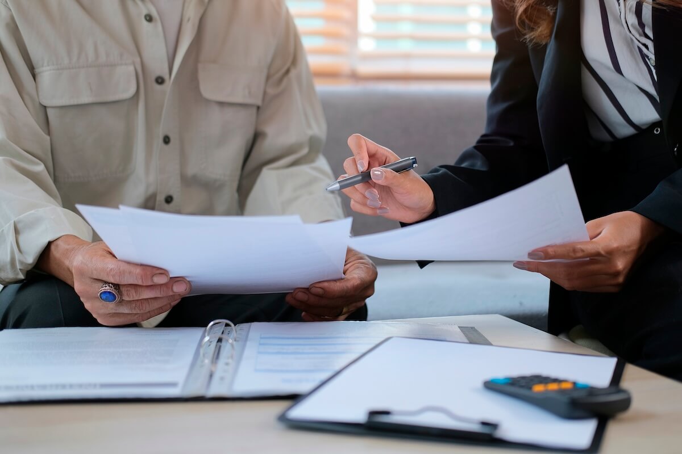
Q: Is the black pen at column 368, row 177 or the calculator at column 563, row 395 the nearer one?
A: calculator
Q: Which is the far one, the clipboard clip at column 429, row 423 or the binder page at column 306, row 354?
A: binder page
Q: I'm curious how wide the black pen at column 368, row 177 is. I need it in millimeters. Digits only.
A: 9
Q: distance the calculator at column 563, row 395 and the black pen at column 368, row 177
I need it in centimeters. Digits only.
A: 41.9
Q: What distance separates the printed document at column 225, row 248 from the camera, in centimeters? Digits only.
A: 94.8
